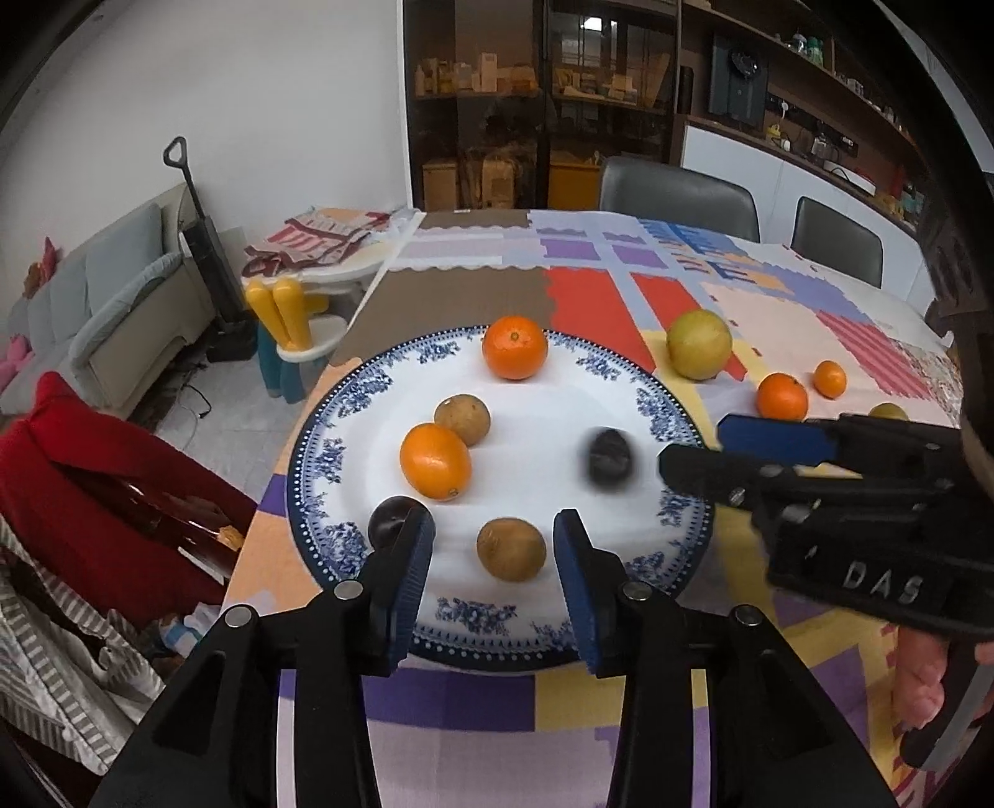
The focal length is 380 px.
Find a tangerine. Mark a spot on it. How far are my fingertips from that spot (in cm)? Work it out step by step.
Where the fingertips would meet: at (492, 522), depth ≈ 13.1 cm
Tangerine: at (436, 467), depth ≈ 16.0 cm
Ahead = object depth - fingertip depth = 16.0 - 13.1 = 2.9 cm
Right of the fingertips ≈ -2.4 cm
Down from the fingertips ≈ -1.6 cm
Total distance = √(ahead² + right² + down²) = √(2.9² + (-2.4)² + (-1.6)²) = 4.1 cm
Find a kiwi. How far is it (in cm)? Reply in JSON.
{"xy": [509, 545], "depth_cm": 13.4}
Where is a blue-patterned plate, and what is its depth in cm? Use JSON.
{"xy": [478, 621], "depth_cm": 12.7}
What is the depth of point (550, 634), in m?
0.122
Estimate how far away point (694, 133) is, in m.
0.760
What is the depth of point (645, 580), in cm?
13.6
